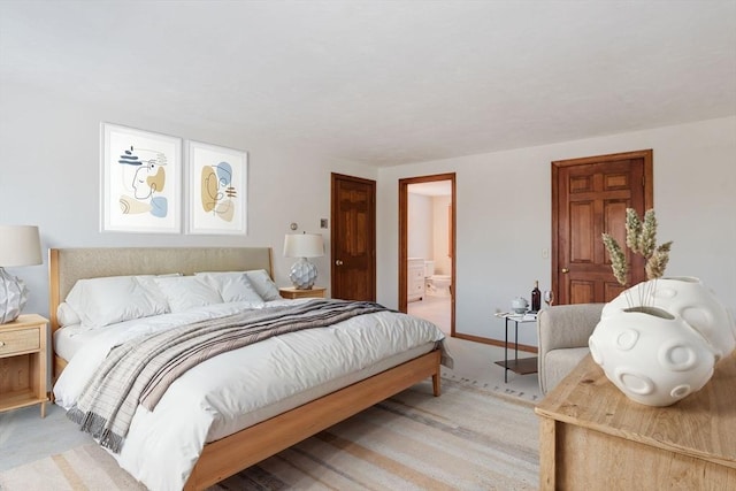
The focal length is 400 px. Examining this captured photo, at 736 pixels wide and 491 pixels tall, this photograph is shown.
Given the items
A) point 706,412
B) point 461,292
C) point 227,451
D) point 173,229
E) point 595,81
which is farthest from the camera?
point 461,292

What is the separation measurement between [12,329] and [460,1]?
3307mm

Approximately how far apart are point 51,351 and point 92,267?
2.28ft

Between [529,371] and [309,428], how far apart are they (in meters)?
2.16

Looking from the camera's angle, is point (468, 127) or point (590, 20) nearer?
point (590, 20)

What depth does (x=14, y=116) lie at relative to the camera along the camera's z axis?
294 cm

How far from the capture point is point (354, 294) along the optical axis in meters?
5.75

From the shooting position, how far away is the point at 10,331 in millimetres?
2619

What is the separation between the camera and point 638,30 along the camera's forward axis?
2.14 meters

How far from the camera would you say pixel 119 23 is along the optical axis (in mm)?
2090

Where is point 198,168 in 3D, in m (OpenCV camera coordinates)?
(-1.68, -0.76, 4.00)

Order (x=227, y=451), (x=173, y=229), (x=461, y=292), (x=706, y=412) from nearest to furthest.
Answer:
1. (x=706, y=412)
2. (x=227, y=451)
3. (x=173, y=229)
4. (x=461, y=292)

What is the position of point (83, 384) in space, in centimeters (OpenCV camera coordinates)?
(-158, 77, 223)

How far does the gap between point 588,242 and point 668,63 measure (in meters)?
2.23

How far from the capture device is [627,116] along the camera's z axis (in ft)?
11.8

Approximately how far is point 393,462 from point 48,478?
178 cm

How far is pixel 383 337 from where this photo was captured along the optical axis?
2.68 metres

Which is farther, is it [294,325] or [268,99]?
[268,99]

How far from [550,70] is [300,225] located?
3198 millimetres

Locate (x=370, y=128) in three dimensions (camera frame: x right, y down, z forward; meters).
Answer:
(0.03, -1.16, 3.98)

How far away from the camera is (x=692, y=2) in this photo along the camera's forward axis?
74.8 inches

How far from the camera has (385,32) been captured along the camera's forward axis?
218 cm

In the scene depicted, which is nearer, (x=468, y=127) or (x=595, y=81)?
(x=595, y=81)
